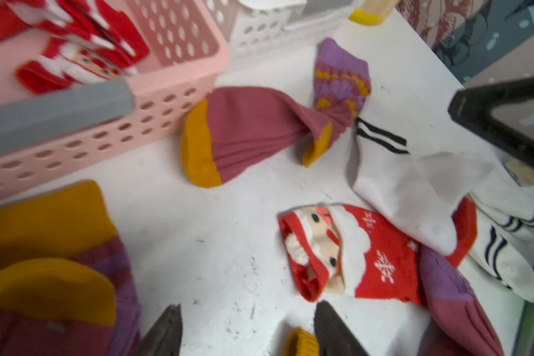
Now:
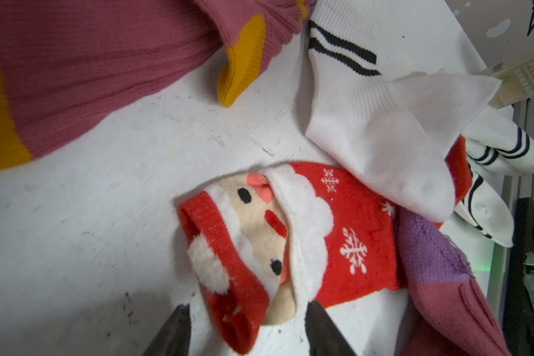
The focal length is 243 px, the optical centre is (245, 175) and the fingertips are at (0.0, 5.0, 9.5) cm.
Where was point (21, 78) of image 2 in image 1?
[219, 148]
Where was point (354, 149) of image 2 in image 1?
[386, 201]
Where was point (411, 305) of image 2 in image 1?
[432, 319]
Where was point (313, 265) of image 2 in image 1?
[356, 267]
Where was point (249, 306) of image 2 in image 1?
[318, 276]
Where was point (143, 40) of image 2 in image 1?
[271, 133]
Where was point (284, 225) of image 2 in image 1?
[338, 239]
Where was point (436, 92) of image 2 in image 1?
[448, 169]
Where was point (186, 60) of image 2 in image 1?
[287, 142]
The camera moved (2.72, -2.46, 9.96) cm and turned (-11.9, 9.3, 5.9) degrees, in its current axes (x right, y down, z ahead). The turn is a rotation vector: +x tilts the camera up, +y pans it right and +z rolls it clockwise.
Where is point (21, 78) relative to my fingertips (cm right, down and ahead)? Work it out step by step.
Match in image 1: (219, 148)
Lens distortion: small
With the camera's turn undone = (219, 148) rotated by (11.9, -9.3, -5.9) degrees = (170, 98)
Shift in x = 170 - 21 = 149 px
Pixels from centre = 170 - 245 = -75 px
Depth = (focal length * move right - pixels from centre * move ahead) / shift = (243 * 2.72 - (-75) * 9.96) / 149 = (660.96 - (-747)) / 149 = 1407.96 / 149 = 9.4 cm
Right of the camera ~ -8.7 cm
Down from the camera ~ -3.6 cm
Offset = (right, down, depth) - fingertips = (-8.7, -3.6, 9.4) - (0.0, 5.0, 9.5) = (-8.7, -8.6, -0.1) cm
If I closed now, would that point be between the fingertips? no
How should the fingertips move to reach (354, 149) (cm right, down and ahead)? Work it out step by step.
Match in image 1: (386, 201)
Lens distortion: small
With the camera's turn undone = (386, 201) rotated by (11.9, -9.3, -5.9) degrees = (337, 139)
Shift in x = 337 - 354 = -17 px
Pixels from centre = 337 - 245 = 92 px
Depth = (focal length * move right - pixels from centre * move ahead) / shift = (243 * 2.72 - 92 * 9.96) / (-17) = (660.96 - 916.32) / (-17) = -255.36 / (-17) = 15.0 cm
Right of the camera = (x - centre x) * depth / focal length = (354 - 245) * 15.0 / 243 = 6.7 cm
Down from the camera = (y - centre y) * depth / focal length = (149 - 175) * 15.0 / 243 = -1.6 cm
Offset = (right, down, depth) - fingertips = (6.7, -1.6, 15.0) - (0.0, 5.0, 9.5) = (6.7, -6.6, 5.5) cm
If I closed now, would that point be between the fingertips? no
